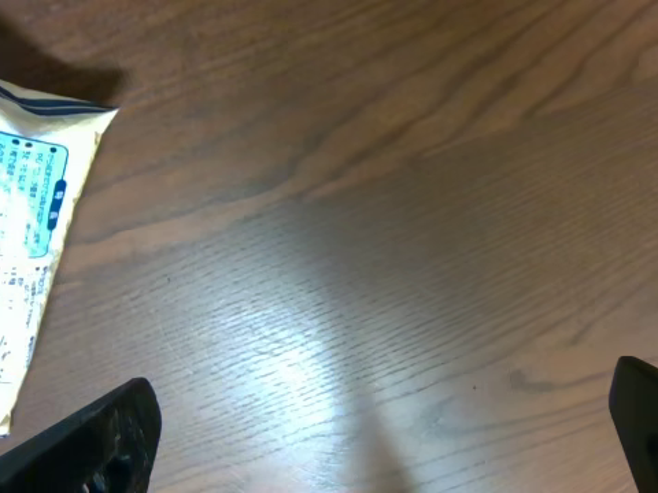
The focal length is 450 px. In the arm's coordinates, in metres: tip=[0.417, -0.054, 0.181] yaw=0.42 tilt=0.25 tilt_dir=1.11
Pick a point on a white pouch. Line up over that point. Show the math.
White pouch: at (17, 134)
Going straight down, the gripper lands at: (315, 221)
Gap right in the picture ≈ -0.133 m
Gap up in the picture ≈ 0.054 m
Picture right, in the arm's axes = (cos(yaw), sin(yaw)) = (cos(0.42), sin(0.42)) = (0.913, 0.408)
Picture up, in the arm's axes = (-sin(yaw), cos(yaw)) = (-0.408, 0.913)
Move = gap right × picture right + gap up × picture up = -0.133 × (0.913, 0.408) + 0.054 × (-0.408, 0.913) = (-0.143, -0.005) m
New position = tip + move = (0.417, -0.054) + (-0.143, -0.005) = (0.274, -0.059) m
Length of the move = √((-0.143)² + (-0.005)²) = 0.143 m
Already lined up (within 0.02 m)? 0.143 ≥ 0.02, so no
